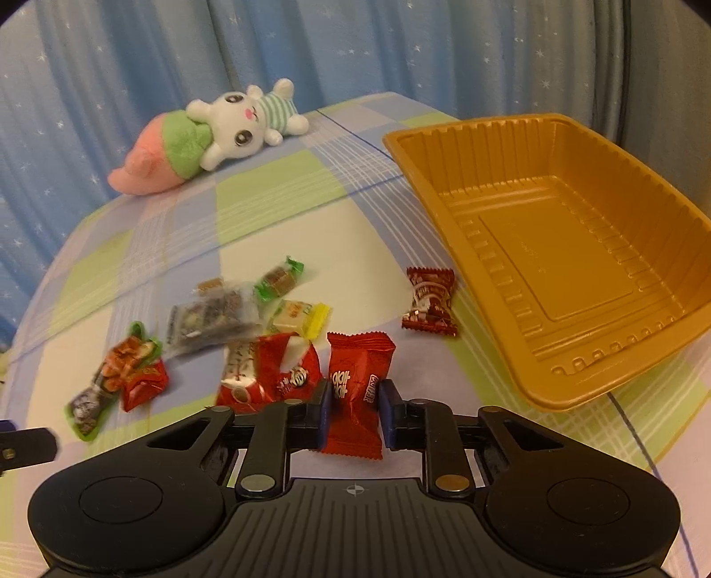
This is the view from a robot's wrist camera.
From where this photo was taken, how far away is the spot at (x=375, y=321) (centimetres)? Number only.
22.5
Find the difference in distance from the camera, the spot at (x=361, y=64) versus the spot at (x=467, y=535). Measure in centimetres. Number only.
55.7
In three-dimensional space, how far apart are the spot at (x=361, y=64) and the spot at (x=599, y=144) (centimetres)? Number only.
58.4
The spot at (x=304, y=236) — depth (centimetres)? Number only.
30.6
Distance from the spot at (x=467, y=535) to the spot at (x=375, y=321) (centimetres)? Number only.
18.5
